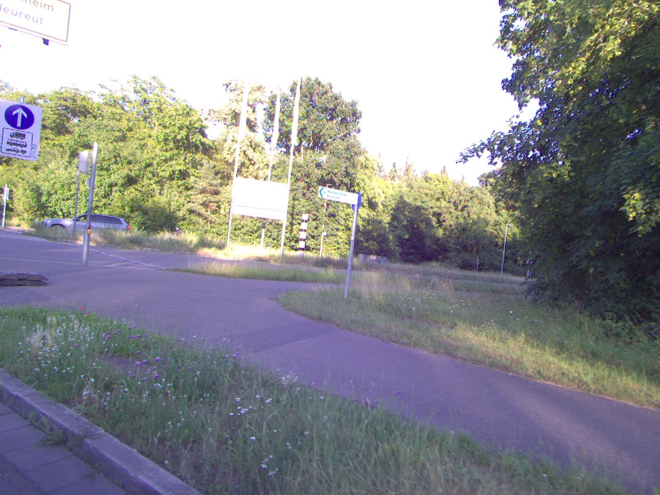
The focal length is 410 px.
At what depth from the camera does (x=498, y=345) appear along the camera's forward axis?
6651 mm

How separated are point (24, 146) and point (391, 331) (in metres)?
6.96

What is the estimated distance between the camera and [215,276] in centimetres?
1374

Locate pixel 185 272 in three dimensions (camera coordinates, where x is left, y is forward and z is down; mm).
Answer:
(4831, 14008, 805)

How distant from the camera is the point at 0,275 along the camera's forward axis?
9154 mm

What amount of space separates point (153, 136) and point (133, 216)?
17101 mm

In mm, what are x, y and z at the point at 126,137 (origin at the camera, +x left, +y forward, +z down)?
(27000, 56690, -14066)

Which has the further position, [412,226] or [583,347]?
[412,226]

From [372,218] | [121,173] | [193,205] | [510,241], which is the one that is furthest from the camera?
[510,241]

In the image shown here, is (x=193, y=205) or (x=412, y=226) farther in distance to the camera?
(x=412, y=226)

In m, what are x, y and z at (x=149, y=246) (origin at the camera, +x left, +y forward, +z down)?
(9.29, 21.69, 0.00)

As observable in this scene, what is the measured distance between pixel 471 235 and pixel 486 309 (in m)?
54.7

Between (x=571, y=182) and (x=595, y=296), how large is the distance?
2.63 metres

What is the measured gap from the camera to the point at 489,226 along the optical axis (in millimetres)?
68889

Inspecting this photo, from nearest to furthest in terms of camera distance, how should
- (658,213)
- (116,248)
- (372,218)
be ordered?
1. (658,213)
2. (116,248)
3. (372,218)

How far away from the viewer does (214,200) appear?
150ft

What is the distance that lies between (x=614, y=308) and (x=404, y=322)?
4.94 meters

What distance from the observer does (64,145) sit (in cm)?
4703

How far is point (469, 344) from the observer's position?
6523mm

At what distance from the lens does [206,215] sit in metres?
45.6

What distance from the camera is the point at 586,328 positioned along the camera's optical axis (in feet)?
26.2

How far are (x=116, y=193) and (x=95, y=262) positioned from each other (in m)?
35.0

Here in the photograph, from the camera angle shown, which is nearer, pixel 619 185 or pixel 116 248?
pixel 619 185
